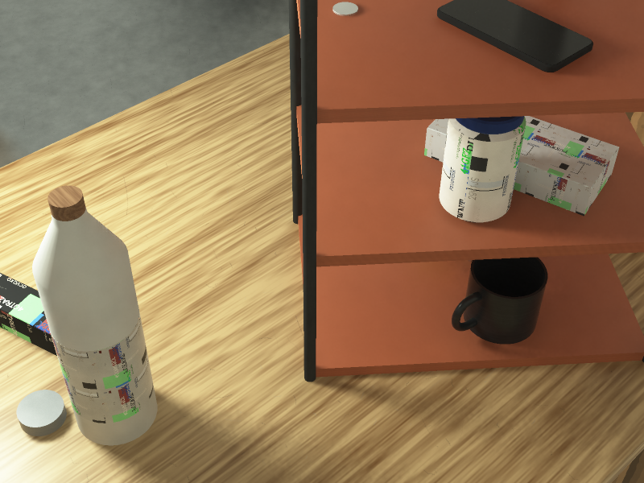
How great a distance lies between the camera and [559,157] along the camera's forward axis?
3.188ft

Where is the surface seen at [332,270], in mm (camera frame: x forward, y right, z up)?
(1151, 14, -37)

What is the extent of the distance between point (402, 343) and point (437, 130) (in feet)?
0.823

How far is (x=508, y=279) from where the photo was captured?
1.107 m

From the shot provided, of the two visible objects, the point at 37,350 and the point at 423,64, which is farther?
the point at 37,350

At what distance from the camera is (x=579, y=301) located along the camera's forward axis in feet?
3.657

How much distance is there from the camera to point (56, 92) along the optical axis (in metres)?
2.716

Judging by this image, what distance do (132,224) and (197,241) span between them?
3.83 inches

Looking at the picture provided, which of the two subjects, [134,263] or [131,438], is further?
[134,263]

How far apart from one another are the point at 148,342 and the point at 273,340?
5.82 inches

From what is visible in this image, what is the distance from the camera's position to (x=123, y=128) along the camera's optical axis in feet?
4.575

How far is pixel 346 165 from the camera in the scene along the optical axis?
40.24 inches

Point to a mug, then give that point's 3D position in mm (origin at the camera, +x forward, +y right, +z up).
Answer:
(498,310), at (1028, 199, -78)

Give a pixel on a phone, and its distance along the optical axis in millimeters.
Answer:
[518,32], 876 millimeters

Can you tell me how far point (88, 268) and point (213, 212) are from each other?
1.472ft

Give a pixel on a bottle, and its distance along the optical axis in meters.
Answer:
[94,322], 0.845 meters

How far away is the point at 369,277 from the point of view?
1143 mm

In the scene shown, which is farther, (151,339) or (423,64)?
(151,339)

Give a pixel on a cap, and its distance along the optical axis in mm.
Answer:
(41,413), 985 mm

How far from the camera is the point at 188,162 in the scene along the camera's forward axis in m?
1.334

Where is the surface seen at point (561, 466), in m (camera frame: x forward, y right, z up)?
(0.960, 0.252, -0.237)
